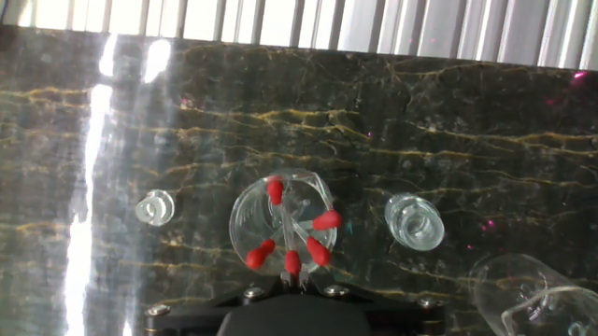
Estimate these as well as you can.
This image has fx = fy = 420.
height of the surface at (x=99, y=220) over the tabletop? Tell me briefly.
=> Its height is 0 millimetres.
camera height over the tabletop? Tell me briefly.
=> The camera is at 445 millimetres.
